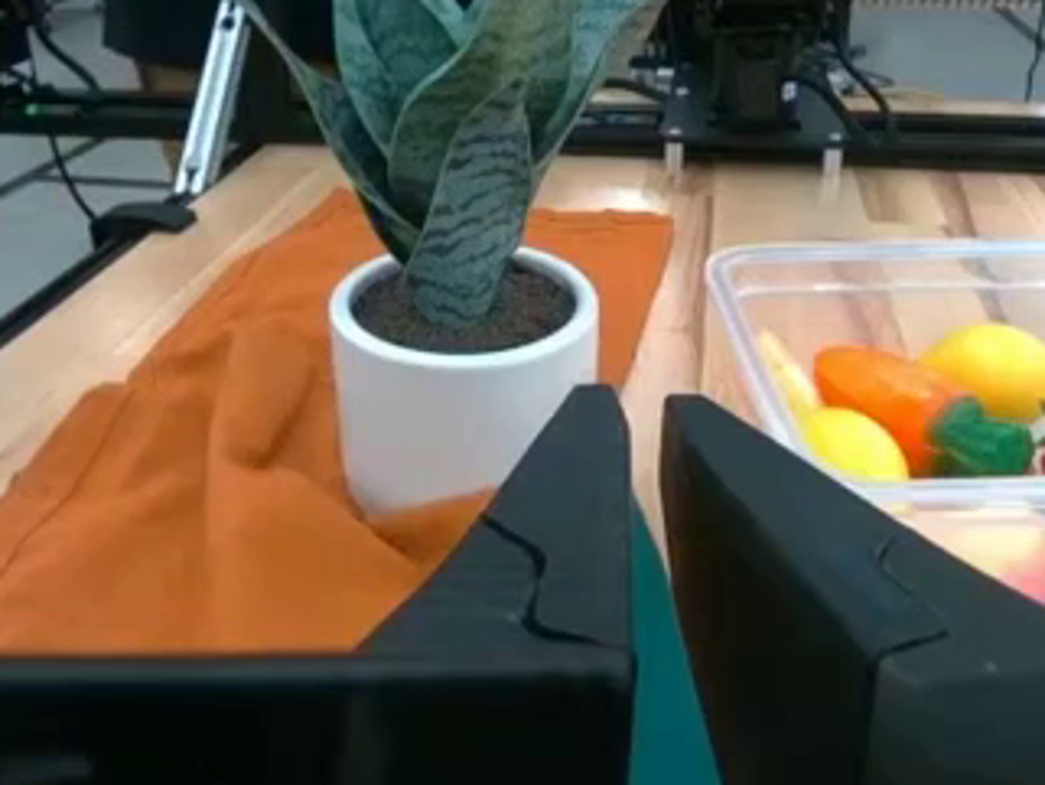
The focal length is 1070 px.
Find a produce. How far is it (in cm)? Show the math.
Pixel: (994, 359)
Edge pixels: (955, 333), (1044, 398)
Span in pixels = sqrt((1044 - 955)^2 + (398 - 333)^2) = 110 px
Physical span ≈ 3.9 cm
Depth = focal length * physical span / span in pixels = 1070 * 3.9 / 110 = 37.9 cm
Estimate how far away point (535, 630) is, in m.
0.061
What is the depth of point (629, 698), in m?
0.036
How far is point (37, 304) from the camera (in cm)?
54.6
